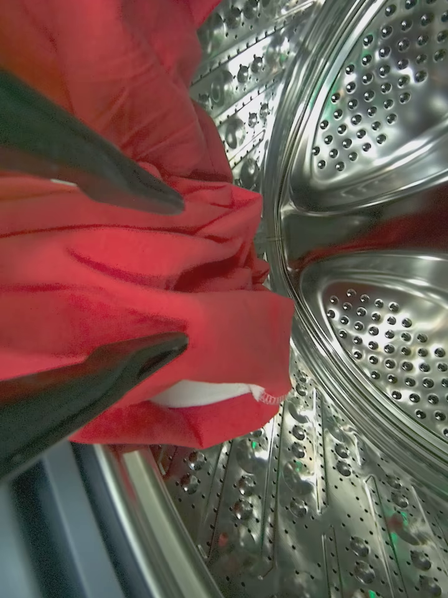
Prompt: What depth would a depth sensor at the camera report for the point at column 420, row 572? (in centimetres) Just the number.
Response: 20.5

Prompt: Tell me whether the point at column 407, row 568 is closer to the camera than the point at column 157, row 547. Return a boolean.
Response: false

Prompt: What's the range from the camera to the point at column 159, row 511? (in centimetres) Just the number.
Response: 12.8

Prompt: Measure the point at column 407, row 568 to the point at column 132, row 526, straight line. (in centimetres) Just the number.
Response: 21.2

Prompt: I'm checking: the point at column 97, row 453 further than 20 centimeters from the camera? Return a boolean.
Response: false

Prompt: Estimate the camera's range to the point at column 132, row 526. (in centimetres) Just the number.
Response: 11.6

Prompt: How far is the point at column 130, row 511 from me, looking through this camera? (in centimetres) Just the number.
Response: 12.0

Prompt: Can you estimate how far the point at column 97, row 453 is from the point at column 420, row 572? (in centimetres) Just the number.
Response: 24.0

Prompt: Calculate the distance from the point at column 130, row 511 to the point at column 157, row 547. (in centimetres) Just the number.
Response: 1.6

